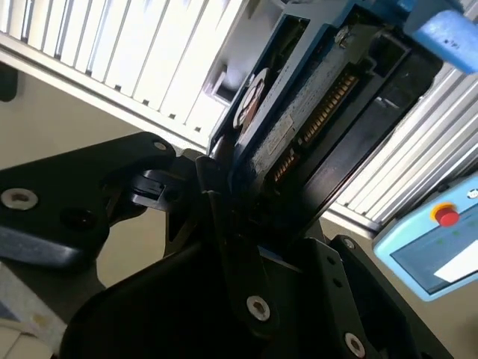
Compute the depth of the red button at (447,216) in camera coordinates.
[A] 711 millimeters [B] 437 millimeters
B

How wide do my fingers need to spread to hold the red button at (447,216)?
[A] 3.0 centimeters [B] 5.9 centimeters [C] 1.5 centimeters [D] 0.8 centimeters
A

